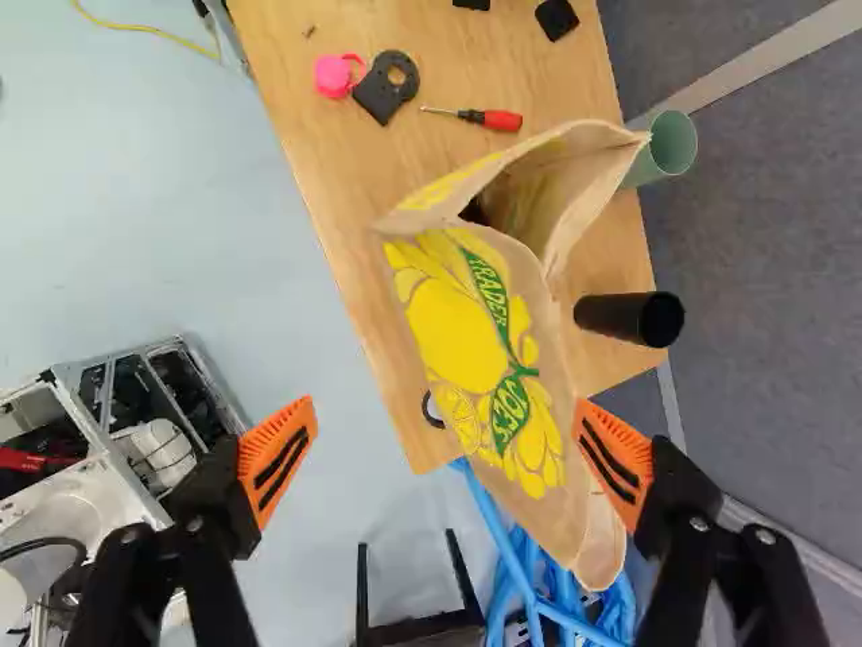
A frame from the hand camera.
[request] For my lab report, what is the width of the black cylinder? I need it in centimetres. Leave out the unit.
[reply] 7.7
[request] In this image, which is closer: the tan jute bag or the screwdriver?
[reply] tan jute bag
